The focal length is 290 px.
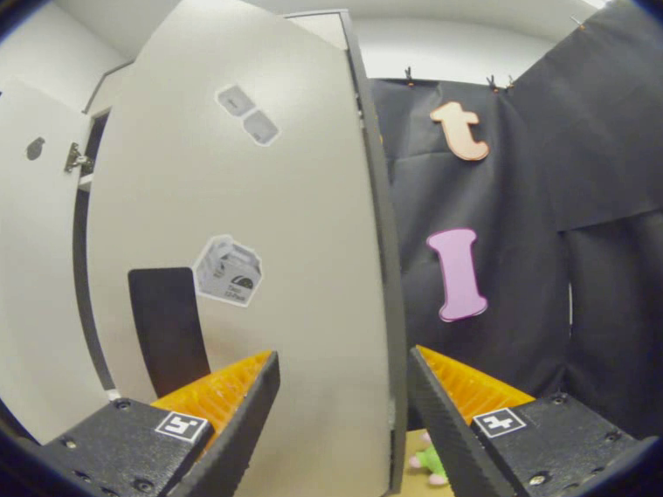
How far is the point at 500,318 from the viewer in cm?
73.8

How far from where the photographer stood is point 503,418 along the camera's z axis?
61mm

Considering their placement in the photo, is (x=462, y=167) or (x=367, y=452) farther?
(x=462, y=167)

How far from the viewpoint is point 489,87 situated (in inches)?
32.90

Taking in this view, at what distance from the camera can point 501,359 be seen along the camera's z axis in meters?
0.73

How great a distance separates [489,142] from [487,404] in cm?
99.1

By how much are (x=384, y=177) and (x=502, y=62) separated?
1282mm

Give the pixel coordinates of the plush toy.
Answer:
[428,460]

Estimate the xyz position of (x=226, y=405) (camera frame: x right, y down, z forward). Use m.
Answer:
(-0.041, 0.071, 0.089)

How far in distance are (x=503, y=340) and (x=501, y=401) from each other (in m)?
0.86

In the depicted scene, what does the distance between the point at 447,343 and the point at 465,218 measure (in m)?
0.43

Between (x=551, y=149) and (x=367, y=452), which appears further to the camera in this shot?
(x=551, y=149)

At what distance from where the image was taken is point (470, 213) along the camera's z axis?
30.07 inches

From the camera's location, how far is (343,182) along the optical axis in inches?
10.50

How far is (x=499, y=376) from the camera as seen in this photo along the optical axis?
724 millimetres

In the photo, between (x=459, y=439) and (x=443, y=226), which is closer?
(x=459, y=439)

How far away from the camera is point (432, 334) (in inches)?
29.31

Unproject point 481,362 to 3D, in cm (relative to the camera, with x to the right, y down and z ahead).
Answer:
(48.0, 41.8, 73.2)
